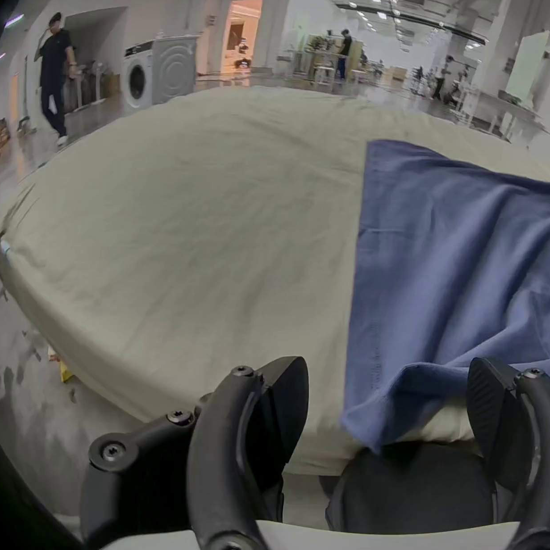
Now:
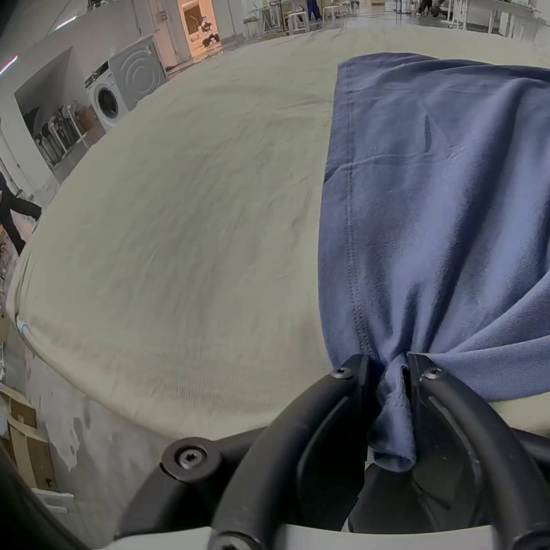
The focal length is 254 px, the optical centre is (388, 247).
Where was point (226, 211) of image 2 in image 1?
[274, 236]
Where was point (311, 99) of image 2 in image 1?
[345, 167]
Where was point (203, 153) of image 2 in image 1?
[248, 179]
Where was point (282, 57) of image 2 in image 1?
[317, 115]
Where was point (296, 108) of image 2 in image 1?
[332, 171]
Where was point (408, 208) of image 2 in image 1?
[417, 271]
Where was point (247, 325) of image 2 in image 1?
[289, 325]
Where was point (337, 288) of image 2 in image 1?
[366, 313]
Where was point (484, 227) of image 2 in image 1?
[467, 294]
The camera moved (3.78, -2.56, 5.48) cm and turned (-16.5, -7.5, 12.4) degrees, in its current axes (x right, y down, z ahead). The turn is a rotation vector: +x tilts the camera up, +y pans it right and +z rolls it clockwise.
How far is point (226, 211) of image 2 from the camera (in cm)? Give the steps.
Match in image 1: (274, 236)
Lens distortion: too large to triangulate
Depth by eye ~ 16.0 cm
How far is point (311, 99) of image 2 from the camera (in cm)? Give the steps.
Match in image 1: (345, 167)
Lens distortion: too large to triangulate
Depth by eye ~ 26.0 cm
